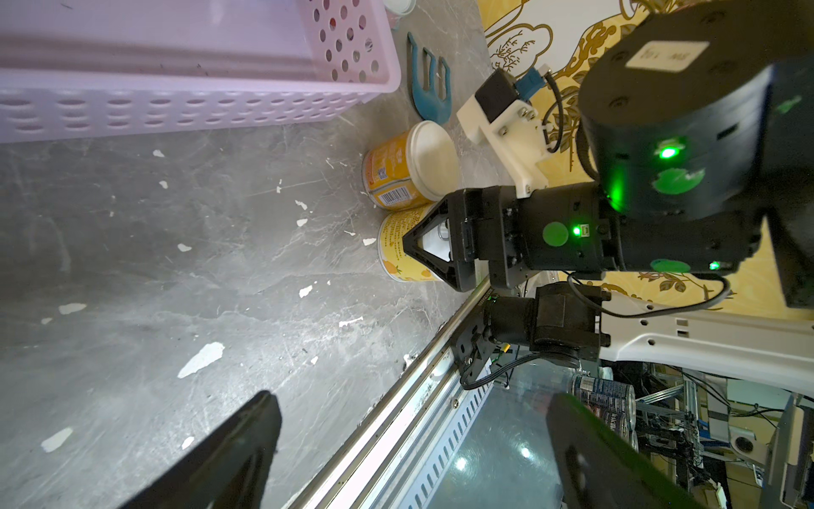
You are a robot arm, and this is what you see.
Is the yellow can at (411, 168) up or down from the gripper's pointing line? up
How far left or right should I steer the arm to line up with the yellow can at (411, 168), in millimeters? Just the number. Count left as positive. -3
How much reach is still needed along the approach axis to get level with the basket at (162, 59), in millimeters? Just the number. 148
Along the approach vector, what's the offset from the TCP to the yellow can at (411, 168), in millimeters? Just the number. 181
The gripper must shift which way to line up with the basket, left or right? left
